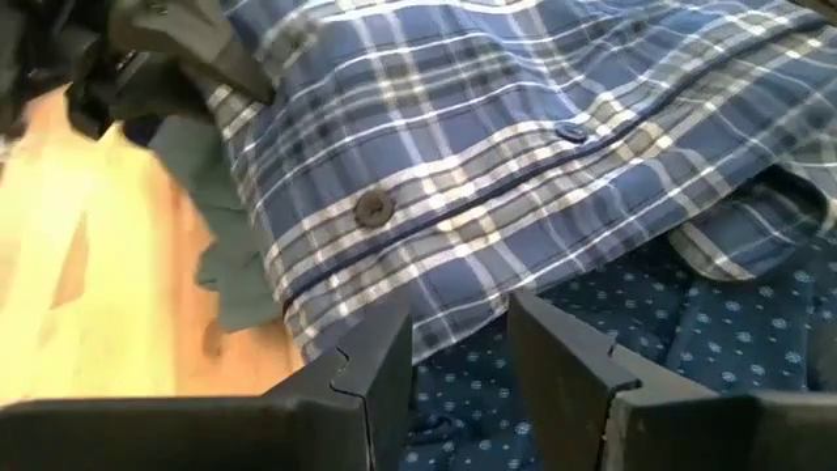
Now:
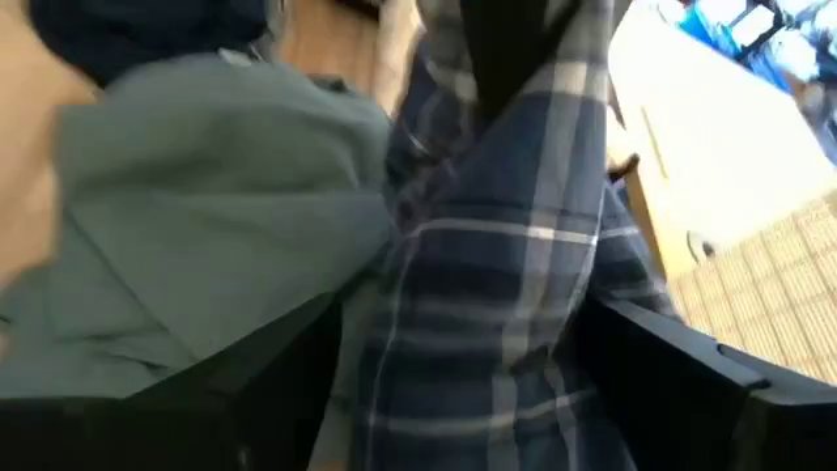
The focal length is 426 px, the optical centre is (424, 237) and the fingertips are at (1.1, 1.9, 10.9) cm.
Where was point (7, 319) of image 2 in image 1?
[212, 280]
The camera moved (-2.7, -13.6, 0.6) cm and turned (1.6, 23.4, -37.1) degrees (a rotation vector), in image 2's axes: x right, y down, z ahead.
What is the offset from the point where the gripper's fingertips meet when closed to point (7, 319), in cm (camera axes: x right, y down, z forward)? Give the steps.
Match in image 1: (212, 280)
Lens distortion: small
Without the rotation = (212, 280) rotated by (-1.6, -23.4, 37.1) degrees = (-43, 52)
Shift in y = 52 − 319 = -267 px
Pixels from centre = 52 − 237 = -185 px
Depth = (focal length × move down − pixels from centre × move ahead) / shift = (426 × (-13.6) − (-185) × 0.6) / (-267) = (-5793.6 − (-111)) / (-267) = -5682.6 / (-267) = 21.3 cm
Right of the camera ≈ -21.1 cm
Down from the camera ≈ 4.2 cm
Offset = (right, down, depth) − fingertips = (-21.1, 4.2, 21.3) − (1.1, 1.9, 10.9) = (-22.2, 2.3, 10.4) cm
If I closed now, would that point be between the fingertips? no
